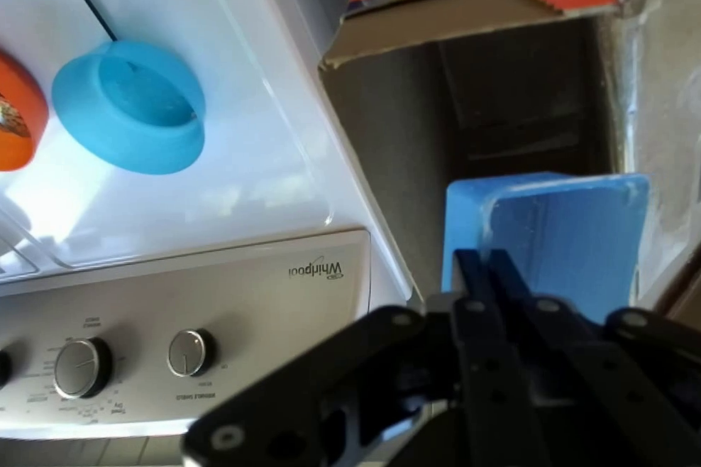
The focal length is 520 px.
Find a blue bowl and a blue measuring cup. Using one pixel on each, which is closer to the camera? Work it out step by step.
Blue bowl: at (130, 142), depth ≈ 47.7 cm
Blue measuring cup: at (567, 233), depth ≈ 18.4 cm
Depths: 18.4 < 47.7
Closer: blue measuring cup
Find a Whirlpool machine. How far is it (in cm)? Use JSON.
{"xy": [210, 276], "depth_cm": 60.1}
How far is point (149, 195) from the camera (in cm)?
56.7
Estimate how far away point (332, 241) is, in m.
0.563
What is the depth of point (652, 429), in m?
0.078
